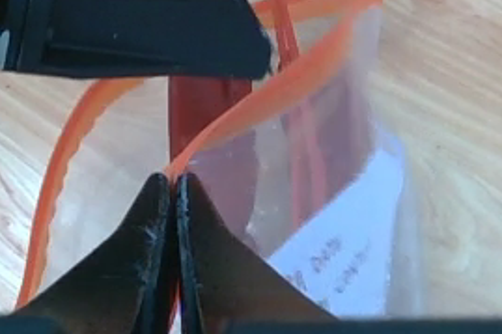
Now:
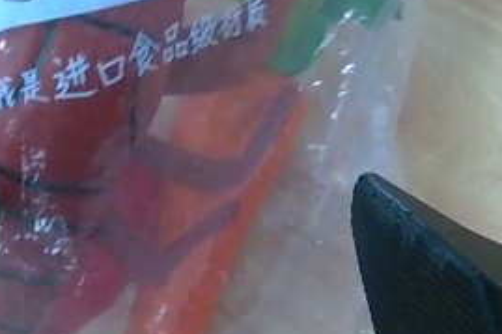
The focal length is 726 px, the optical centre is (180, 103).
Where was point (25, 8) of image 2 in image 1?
moved
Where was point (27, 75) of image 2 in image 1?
moved
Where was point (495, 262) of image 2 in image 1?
on the gripper
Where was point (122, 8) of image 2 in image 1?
moved
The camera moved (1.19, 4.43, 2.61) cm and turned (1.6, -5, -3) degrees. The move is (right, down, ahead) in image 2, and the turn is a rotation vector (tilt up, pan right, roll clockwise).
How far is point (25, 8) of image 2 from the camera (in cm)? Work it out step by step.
In image 1: it moved, so can't triangulate
Depth ~ 14.3 cm
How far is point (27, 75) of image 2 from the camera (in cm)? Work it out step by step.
In image 1: it moved, so can't triangulate
Depth ~ 14.6 cm
